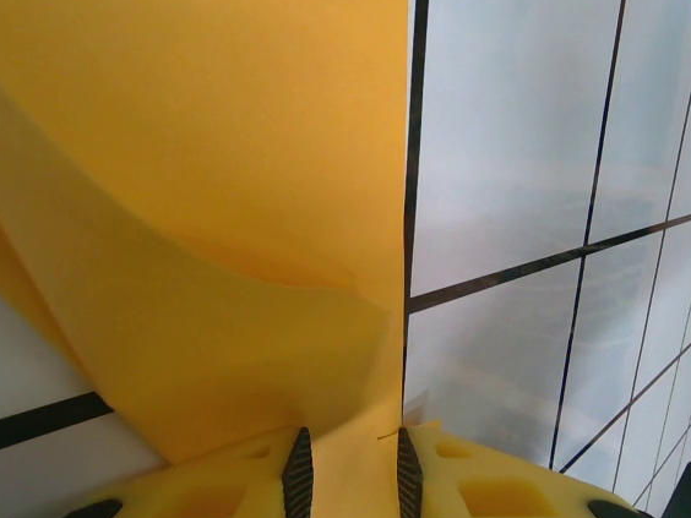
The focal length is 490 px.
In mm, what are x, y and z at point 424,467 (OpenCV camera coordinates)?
(12, 31, 72)

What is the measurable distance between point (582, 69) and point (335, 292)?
0.112 m

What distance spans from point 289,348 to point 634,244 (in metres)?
0.190

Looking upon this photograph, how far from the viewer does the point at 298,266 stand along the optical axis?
0.083 metres

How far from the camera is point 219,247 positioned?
0.238 ft

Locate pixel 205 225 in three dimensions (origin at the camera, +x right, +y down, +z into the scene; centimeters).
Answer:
(-2.0, -0.5, 7.0)

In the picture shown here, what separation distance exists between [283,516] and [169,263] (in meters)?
0.040

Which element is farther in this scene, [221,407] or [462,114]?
[462,114]

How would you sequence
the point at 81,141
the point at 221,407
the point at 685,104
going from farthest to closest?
the point at 685,104 → the point at 221,407 → the point at 81,141

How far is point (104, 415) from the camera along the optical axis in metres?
0.067

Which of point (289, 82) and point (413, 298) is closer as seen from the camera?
point (289, 82)

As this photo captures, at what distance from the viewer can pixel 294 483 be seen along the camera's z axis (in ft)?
0.254

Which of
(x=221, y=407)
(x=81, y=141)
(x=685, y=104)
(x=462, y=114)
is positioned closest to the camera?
(x=81, y=141)

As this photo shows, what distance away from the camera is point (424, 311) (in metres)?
0.115

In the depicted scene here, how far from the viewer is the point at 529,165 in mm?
136

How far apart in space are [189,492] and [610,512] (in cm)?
5.7

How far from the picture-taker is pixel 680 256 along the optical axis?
275mm

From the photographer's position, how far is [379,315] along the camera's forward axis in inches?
3.92

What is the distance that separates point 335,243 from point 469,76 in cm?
5.3

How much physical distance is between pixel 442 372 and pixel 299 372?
0.052 m

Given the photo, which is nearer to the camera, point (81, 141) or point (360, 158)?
point (81, 141)

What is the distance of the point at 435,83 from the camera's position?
10.2 centimetres

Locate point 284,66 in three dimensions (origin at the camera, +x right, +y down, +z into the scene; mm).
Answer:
(-9, -30, 75)
